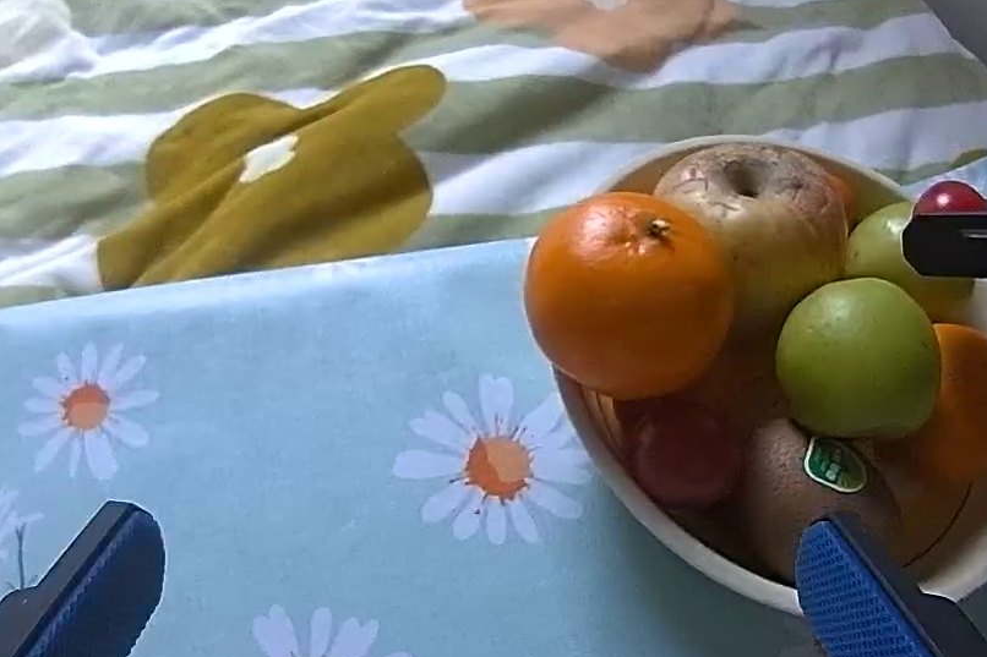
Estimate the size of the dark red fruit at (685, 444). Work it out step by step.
Real size ≈ 3.0 cm
Edge pixels: (685, 401), (685, 507)
Size in the image = 507 − 401 = 106 px
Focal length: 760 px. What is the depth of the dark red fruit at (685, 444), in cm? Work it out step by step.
Depth = focal length × real size / size in the image = 760 × 3.0 / 106 = 21.5 cm
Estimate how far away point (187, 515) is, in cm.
22.0
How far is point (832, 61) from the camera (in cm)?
71.3
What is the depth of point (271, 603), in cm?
20.5
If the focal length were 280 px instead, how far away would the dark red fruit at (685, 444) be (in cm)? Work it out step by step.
Depth = focal length × real size / size in the image = 280 × 3.0 / 106 = 7.9 cm
